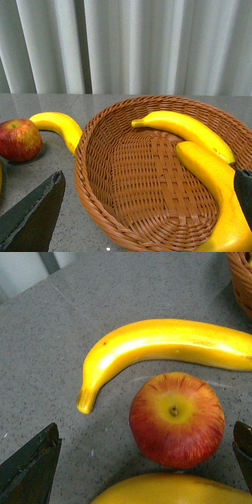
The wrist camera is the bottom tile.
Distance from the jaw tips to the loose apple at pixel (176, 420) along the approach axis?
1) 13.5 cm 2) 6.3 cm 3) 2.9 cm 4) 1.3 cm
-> 3) 2.9 cm
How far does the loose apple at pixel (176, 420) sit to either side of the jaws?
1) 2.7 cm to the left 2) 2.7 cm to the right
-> 2) 2.7 cm to the right
